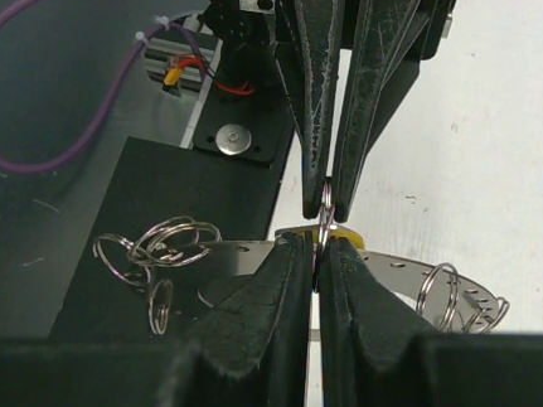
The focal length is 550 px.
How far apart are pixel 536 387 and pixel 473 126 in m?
0.486

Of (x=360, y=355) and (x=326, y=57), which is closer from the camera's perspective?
(x=360, y=355)

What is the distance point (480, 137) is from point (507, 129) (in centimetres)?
2.9

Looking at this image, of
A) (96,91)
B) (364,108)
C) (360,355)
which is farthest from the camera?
(96,91)

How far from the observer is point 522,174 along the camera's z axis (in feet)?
1.514

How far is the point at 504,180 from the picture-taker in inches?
18.06

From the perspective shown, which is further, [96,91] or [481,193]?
[96,91]

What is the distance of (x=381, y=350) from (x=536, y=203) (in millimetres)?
434

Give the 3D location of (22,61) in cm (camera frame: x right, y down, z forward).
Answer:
(-22.2, -12.8, 50.8)

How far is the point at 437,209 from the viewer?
44.9cm

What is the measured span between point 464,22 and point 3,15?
44.3cm

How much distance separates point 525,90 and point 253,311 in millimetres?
486

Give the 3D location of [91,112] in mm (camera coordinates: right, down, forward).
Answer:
(-154, -79, 487)

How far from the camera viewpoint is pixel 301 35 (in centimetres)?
15.1

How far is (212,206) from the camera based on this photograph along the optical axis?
0.449 meters

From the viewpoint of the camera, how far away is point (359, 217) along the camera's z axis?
448 millimetres

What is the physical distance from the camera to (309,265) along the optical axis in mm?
135

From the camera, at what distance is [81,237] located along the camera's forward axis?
443 mm

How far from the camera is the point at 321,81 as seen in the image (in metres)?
0.149

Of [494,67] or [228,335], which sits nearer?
[228,335]

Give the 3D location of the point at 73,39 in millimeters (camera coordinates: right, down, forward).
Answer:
(-181, -151, 517)

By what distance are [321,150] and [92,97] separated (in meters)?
0.389

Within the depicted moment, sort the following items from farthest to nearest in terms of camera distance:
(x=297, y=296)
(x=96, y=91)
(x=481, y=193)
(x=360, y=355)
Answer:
(x=96, y=91) → (x=481, y=193) → (x=297, y=296) → (x=360, y=355)
